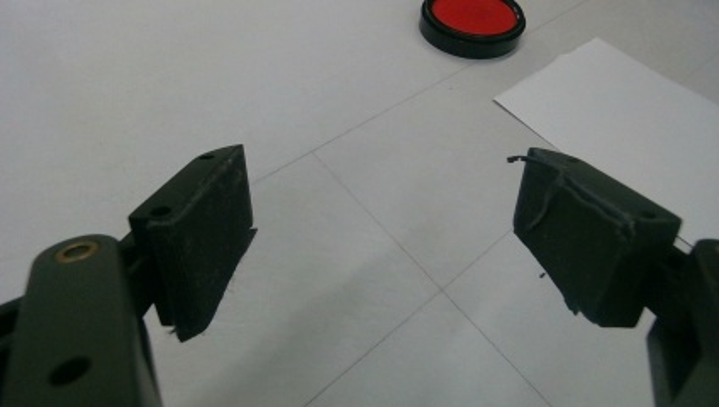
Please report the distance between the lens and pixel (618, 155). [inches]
I'd say 7.6 in.
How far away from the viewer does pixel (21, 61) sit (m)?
Its depth is about 0.214 m.
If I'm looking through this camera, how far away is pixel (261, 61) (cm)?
Roughly 22.5 cm from the viewpoint.
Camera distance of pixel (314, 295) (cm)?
Somewhere near 14.5 cm.
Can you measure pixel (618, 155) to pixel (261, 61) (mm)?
They're about 209 mm apart.
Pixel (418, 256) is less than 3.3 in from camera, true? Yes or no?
no
